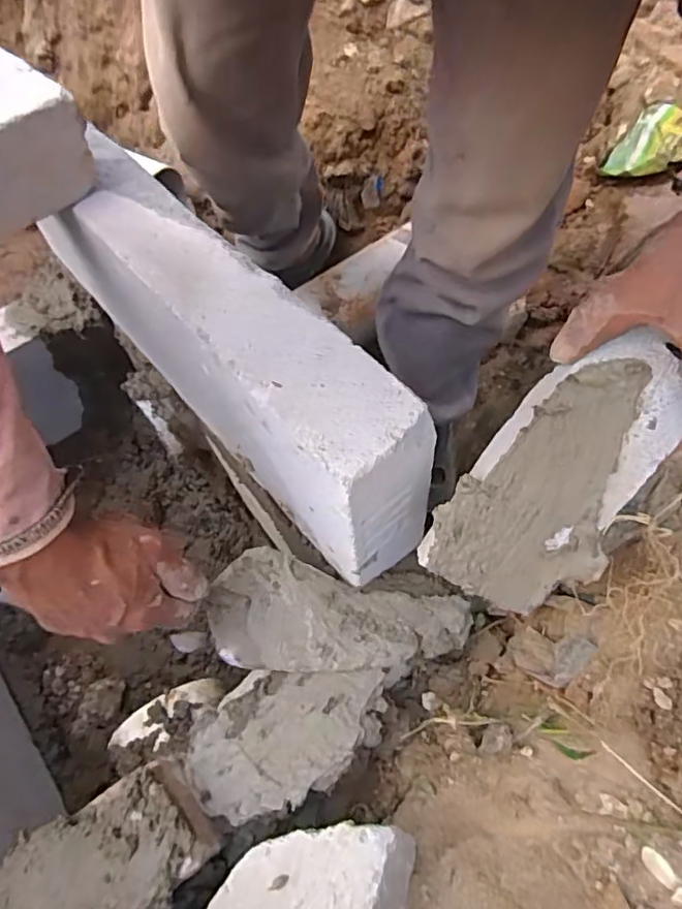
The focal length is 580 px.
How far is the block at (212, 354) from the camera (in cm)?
48.3
